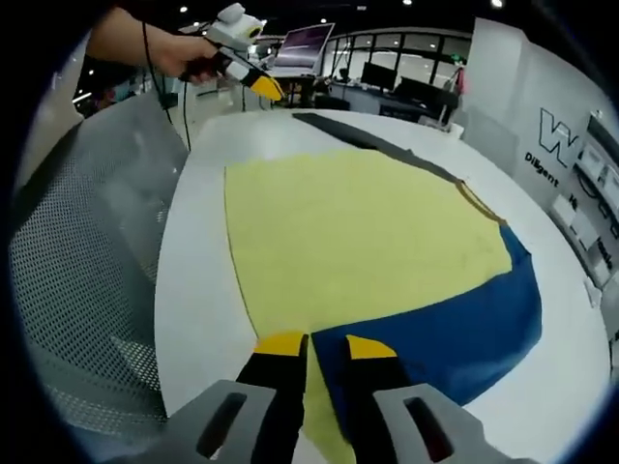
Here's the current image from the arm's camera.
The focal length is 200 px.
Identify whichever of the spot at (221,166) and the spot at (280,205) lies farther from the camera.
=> The spot at (221,166).
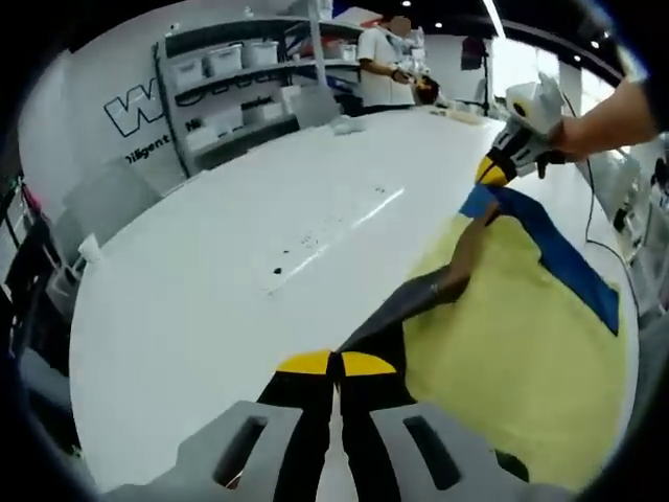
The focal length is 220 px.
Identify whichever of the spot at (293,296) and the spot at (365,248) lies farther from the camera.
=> The spot at (365,248).
